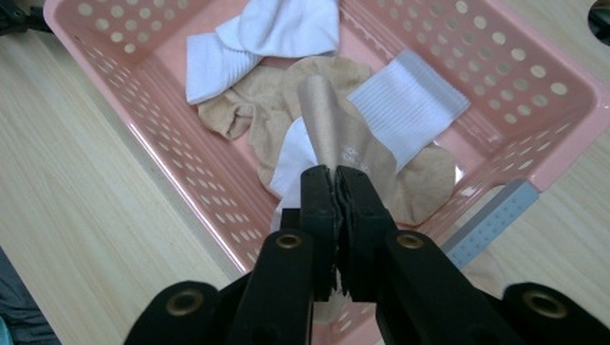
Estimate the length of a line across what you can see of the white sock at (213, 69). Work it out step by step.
Physical span ≈ 5.6 cm
Edge pixels: (187, 69), (251, 69)
Span in pixels = 251 - 187 = 64 px
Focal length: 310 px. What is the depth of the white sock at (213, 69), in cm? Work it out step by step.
Depth = focal length × physical span / span in pixels = 310 × 5.6 / 64 = 27.1 cm
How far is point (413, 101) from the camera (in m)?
0.246
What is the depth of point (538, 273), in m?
0.228
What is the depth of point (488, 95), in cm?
22.7
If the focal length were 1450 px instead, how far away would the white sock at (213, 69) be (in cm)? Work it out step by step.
Depth = focal length × physical span / span in pixels = 1450 × 5.6 / 64 = 126.9 cm
